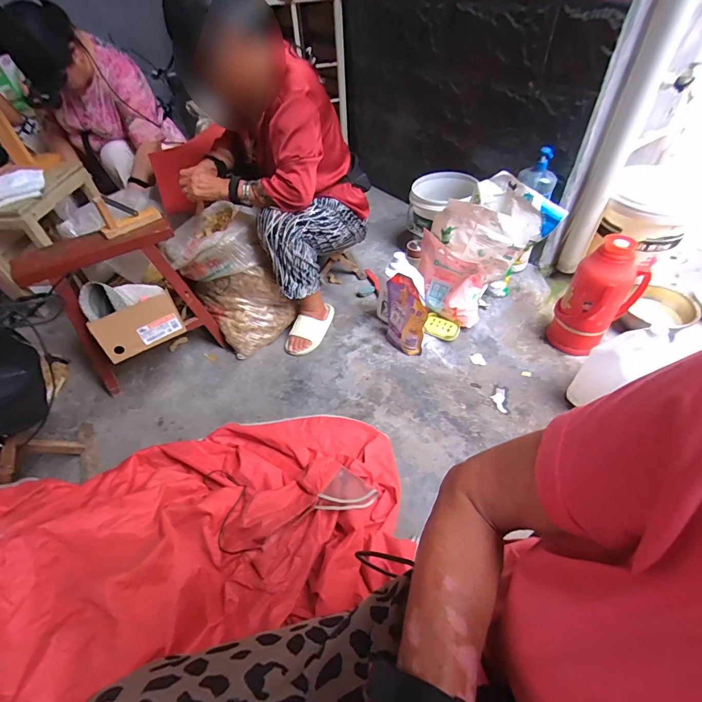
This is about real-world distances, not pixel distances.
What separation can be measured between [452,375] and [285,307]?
2.022 ft

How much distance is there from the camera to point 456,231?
1.29m

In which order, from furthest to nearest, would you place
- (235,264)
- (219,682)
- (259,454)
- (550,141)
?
(550,141)
(235,264)
(259,454)
(219,682)

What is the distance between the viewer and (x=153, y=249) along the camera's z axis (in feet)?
3.55

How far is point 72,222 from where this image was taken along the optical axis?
4.050ft

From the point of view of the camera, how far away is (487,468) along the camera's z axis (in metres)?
0.32

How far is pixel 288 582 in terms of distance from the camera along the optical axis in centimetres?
75.4

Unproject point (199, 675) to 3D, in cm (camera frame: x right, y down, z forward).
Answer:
(-13.6, 29.3, 33.8)

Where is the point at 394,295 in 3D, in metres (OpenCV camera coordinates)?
(0.140, -0.178, 1.199)

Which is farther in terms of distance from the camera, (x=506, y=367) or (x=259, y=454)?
(x=506, y=367)

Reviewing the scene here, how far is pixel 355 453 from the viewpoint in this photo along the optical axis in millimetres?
1018

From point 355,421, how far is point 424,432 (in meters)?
0.20

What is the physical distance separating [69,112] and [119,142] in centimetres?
17.5

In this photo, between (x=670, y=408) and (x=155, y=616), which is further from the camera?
(x=155, y=616)

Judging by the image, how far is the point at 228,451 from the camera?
3.316ft

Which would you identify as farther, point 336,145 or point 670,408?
point 336,145

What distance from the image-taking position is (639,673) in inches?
7.88

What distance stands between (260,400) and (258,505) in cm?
37.2

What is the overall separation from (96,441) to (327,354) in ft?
2.40

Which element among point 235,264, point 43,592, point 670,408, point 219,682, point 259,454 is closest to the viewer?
point 670,408

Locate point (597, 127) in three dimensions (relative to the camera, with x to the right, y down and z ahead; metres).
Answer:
(0.788, -0.716, 1.199)

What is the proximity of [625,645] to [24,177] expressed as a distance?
5.893ft

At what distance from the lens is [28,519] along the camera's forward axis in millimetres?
806
